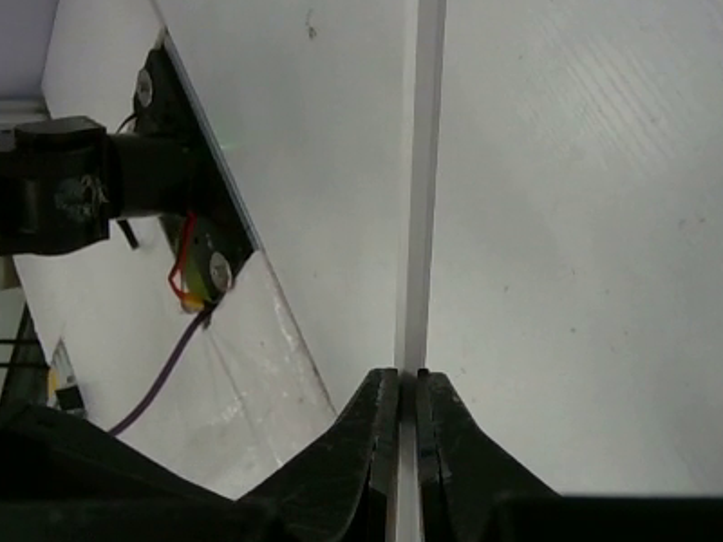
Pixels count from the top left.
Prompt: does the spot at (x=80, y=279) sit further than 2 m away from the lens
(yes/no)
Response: No

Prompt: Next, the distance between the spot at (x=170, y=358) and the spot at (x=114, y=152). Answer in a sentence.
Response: It's about 0.206 m.

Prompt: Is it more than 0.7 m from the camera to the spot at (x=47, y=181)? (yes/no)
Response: No

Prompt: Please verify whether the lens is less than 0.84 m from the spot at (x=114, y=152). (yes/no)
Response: Yes

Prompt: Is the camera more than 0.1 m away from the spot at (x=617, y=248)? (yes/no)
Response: Yes

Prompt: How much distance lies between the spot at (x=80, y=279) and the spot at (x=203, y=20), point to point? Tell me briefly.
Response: Roughly 0.421 m in a straight line.

